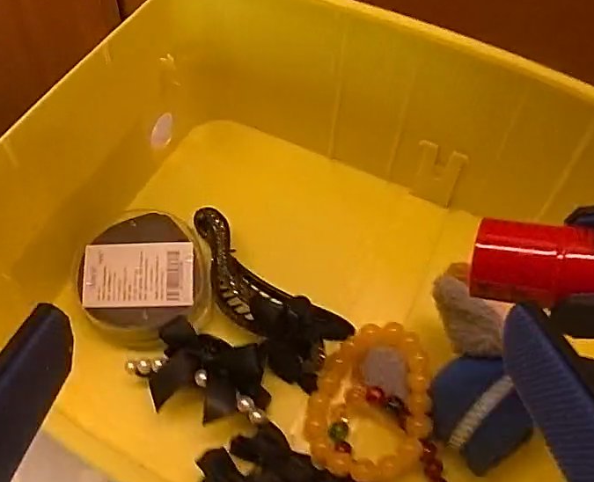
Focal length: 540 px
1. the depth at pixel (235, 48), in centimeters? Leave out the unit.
30.6
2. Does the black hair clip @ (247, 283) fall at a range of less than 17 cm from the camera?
No
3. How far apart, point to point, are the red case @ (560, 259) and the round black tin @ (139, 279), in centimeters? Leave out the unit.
20.6
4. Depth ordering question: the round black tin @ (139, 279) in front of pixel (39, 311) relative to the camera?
No
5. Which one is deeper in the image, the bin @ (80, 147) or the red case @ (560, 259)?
bin
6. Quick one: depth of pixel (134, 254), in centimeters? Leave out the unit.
27.8
